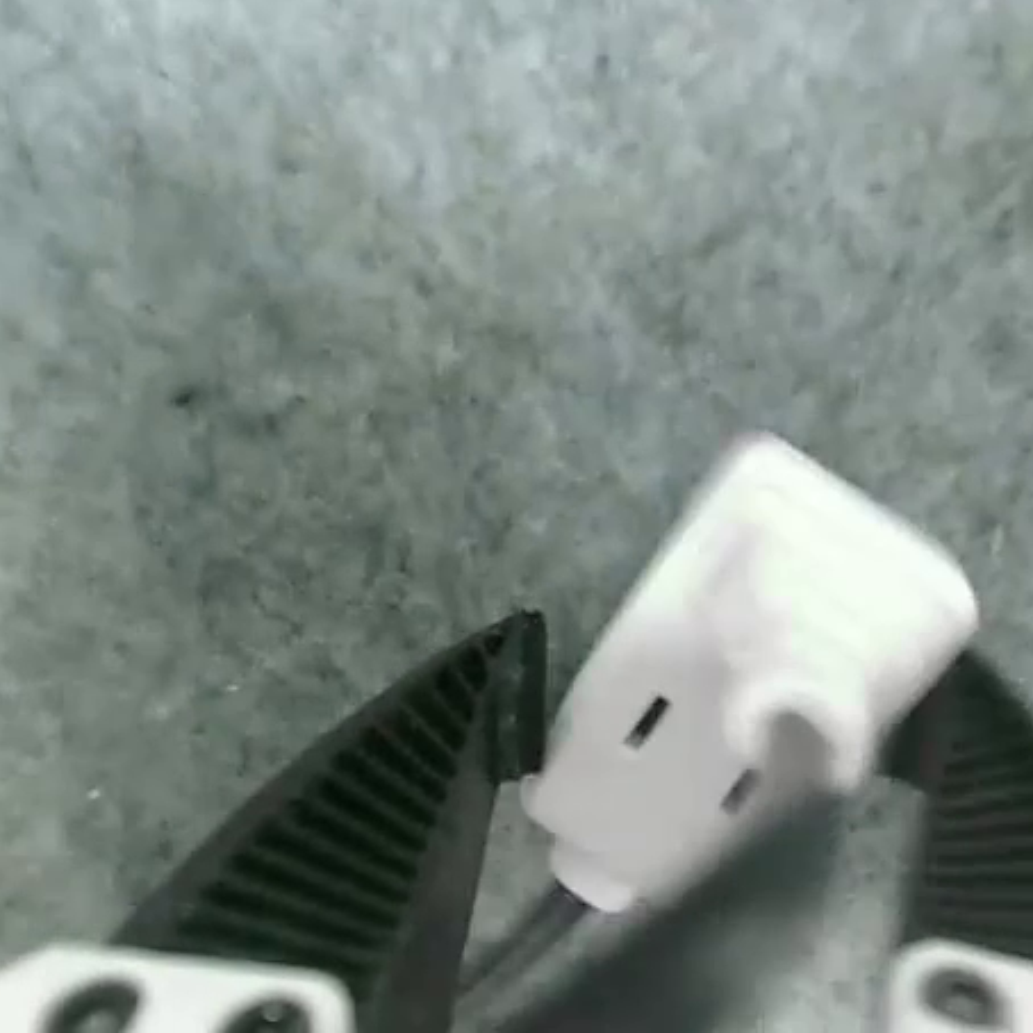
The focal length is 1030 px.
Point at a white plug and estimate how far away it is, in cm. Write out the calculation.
Location: (795, 599)
Endpoints: (599, 908), (875, 504)
Size in pixels = √((875 − 599)² + (908 − 504)²) = 489 px
Actual size ≈ 5.6 cm
Distance from the camera = focal length × actual size / size in pixels = 1030 × 5.6 / 489 = 11.8 cm
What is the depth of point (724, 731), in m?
0.111
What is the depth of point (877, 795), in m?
0.135
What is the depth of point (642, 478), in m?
0.132
